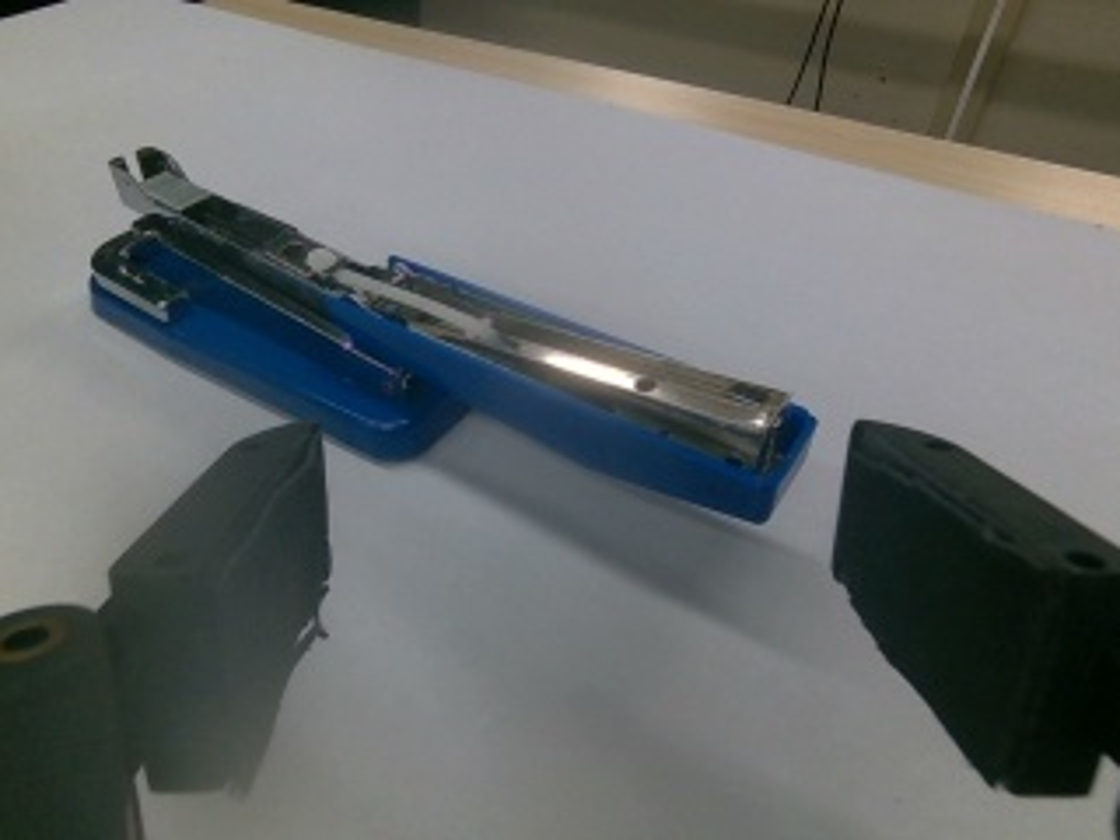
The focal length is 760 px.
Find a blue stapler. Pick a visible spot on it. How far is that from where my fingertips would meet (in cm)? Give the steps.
Where the fingertips would meet: pixel (573, 463), depth ≈ 11.2 cm
Blue stapler: pixel (376, 348), depth ≈ 18.6 cm
Ahead = object depth - fingertip depth = 18.6 - 11.2 = 7.4 cm
Right of the fingertips ≈ -4.2 cm
Down from the fingertips ≈ -2.4 cm
Distance = √(ahead² + right² + down²) = √(7.4² + (-4.2)² + (-2.4)²) = 8.8 cm
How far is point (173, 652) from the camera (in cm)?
6.4
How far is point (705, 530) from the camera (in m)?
0.171
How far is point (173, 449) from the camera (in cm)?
19.3
